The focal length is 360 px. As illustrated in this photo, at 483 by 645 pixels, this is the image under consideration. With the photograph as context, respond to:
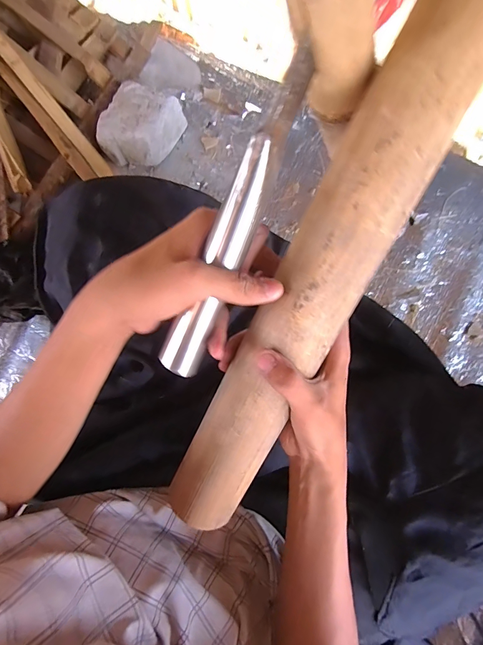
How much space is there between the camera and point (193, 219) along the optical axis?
25.9 centimetres

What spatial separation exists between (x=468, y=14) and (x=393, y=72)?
44 mm

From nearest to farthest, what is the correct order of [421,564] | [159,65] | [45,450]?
[45,450]
[421,564]
[159,65]

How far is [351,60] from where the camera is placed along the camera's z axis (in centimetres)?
22.5

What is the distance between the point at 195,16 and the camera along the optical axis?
148.7 cm

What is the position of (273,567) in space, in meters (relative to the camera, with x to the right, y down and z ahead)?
(0.034, 0.262, 0.381)

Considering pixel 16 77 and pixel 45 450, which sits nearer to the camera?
pixel 45 450

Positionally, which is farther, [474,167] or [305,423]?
[474,167]

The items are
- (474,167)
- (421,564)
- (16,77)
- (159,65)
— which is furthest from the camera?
(159,65)

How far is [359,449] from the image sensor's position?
16.90 inches

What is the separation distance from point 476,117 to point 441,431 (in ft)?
4.019

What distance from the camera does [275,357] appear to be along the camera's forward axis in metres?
0.267

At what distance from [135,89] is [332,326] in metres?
0.630

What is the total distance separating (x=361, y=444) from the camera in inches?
17.01

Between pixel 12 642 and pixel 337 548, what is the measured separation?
0.248 m

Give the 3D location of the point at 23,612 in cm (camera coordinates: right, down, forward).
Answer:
(-14.2, 18.8, 23.2)

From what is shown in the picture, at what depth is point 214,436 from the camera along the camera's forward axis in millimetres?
307

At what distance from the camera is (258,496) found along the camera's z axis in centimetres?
43.6

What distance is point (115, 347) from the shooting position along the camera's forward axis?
0.294m

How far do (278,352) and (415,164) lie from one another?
15.6cm

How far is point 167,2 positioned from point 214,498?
1.965m

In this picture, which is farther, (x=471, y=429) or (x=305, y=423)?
(x=471, y=429)

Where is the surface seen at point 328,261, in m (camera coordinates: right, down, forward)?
(0.061, -0.043, 0.251)
